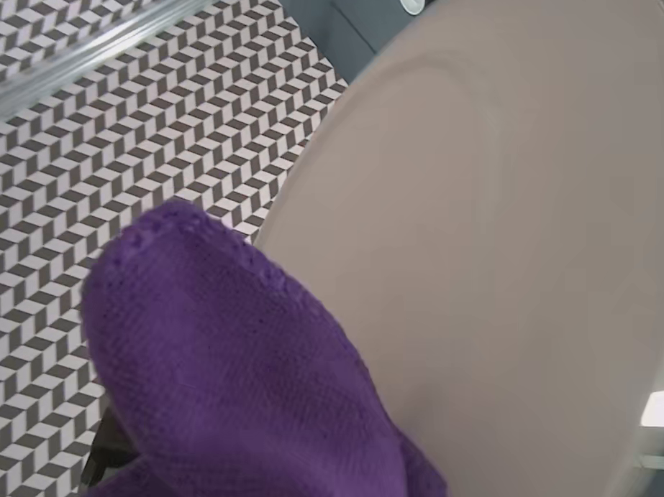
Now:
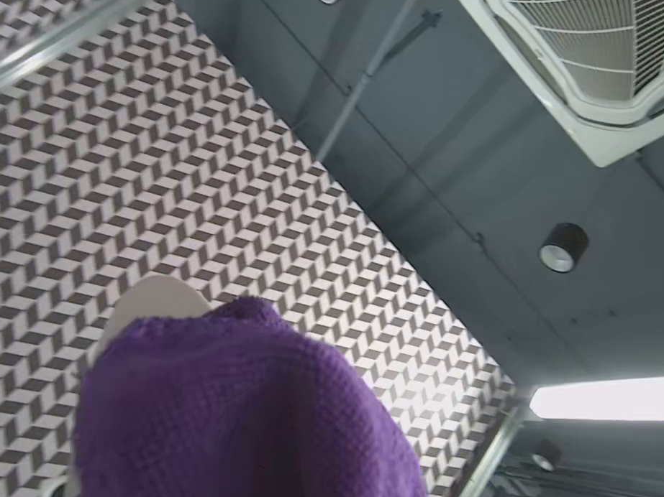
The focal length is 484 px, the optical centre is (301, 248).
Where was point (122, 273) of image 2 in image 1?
hidden
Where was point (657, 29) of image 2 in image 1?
out of view
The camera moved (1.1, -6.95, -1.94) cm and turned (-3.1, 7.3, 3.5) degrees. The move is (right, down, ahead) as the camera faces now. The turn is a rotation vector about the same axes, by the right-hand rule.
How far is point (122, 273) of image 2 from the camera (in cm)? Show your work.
Match in image 1: hidden, so can't triangulate
Depth by eye ≈ 71.6 cm
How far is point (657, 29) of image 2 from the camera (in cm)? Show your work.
Match in image 1: out of view, so can't triangulate
Depth by eye ≈ 95.1 cm
